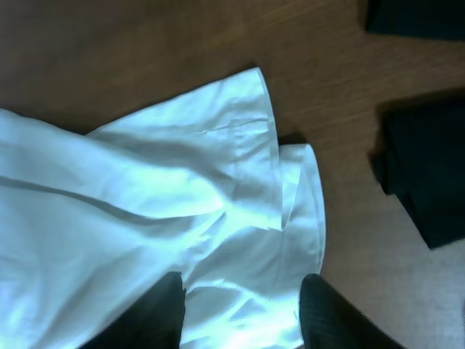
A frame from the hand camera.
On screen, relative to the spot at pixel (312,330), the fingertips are higher.
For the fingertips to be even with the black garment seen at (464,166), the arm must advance 10.3 centimetres.
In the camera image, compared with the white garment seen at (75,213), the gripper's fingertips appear lower.
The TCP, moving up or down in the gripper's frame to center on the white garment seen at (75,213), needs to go 7.7 centimetres down.
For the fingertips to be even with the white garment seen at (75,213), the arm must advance 16.6 centimetres.
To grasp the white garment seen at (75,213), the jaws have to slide left.
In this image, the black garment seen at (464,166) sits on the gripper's right.
